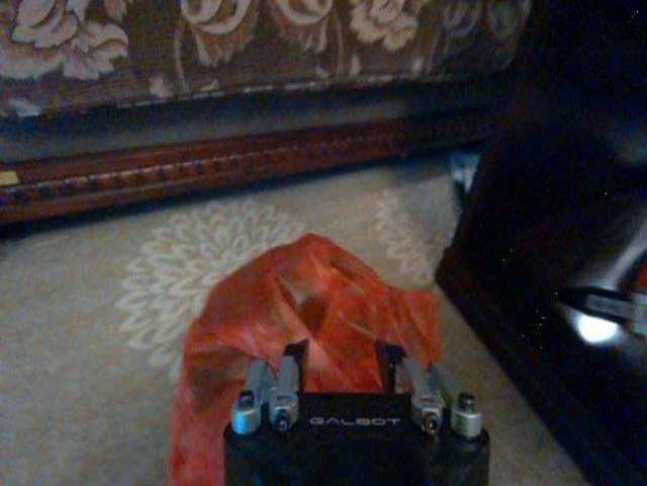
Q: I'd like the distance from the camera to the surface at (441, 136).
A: 108.7 cm
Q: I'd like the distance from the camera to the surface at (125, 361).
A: 56.6 cm
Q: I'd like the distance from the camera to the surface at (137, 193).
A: 70.5 cm
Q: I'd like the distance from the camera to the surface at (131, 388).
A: 53.9 cm
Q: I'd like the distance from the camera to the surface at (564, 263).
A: 55.4 cm
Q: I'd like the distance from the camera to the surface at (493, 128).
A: 62.4 cm
